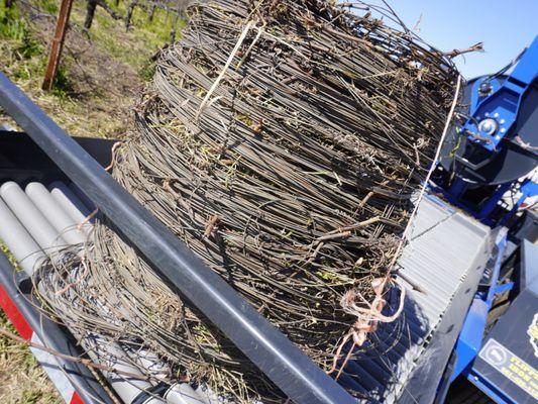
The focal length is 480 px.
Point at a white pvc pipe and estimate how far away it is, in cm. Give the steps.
Location: (56, 214)
Endpoints: (28, 184), (81, 243)
Apparent span = √((81 - 28)² + (243 - 184)²) = 79 px
Real span ≈ 17.0 cm
Distance from the camera = focal length × real span / apparent span = 480 × 17.0 / 79 = 103.3 cm
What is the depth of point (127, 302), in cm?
77.1
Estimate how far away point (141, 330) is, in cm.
76.3
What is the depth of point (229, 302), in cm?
62.2
